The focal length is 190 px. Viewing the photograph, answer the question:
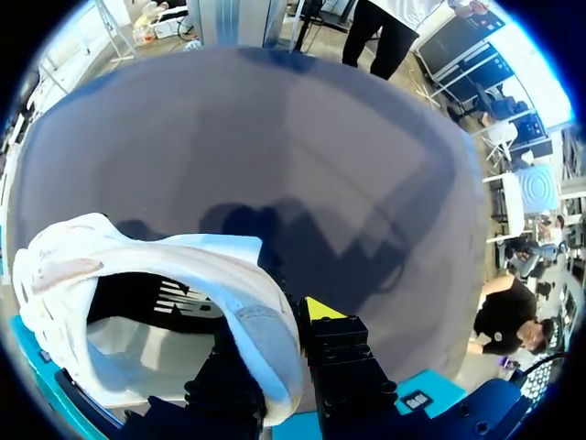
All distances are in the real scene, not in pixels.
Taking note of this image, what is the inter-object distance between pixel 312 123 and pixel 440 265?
34.1 cm

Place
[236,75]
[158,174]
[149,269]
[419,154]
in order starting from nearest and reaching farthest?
1. [149,269]
2. [158,174]
3. [236,75]
4. [419,154]

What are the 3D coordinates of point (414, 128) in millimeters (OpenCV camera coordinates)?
(245, -191, 295)

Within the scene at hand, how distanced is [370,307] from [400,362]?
17.2 centimetres

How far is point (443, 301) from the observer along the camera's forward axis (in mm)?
285

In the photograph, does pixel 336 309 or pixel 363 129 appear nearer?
pixel 336 309

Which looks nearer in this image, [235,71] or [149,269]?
[149,269]

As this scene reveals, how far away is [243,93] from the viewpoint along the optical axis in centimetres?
23.0

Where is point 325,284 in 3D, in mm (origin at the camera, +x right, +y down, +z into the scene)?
(43, 76, 234)

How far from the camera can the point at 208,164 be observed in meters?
0.215

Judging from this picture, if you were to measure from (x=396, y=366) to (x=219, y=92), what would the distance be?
55.8 cm

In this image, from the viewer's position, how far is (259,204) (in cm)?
22.5

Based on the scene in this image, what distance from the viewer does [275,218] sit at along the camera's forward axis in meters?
0.227

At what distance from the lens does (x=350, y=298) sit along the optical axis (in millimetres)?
240

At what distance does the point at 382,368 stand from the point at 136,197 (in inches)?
18.48

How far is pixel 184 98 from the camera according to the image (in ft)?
0.695

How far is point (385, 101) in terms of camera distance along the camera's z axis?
28.6 centimetres

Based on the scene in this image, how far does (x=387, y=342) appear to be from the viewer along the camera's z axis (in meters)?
0.250

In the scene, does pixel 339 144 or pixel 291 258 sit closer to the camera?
pixel 291 258

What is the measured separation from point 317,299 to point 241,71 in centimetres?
35.7

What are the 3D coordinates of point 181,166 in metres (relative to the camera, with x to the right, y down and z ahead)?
(-0.138, -0.073, 0.208)

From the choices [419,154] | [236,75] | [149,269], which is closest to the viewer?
[149,269]

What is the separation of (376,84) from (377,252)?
0.326 metres
